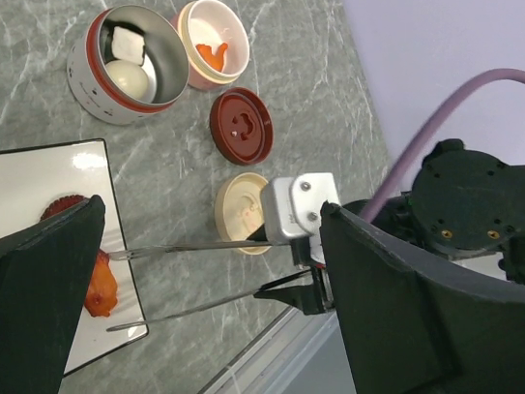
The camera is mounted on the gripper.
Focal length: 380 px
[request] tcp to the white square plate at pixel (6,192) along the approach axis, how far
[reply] About 11.4cm
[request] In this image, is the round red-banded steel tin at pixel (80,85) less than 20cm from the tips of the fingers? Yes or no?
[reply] No
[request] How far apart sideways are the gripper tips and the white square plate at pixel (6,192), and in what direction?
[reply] Left by 19.5cm
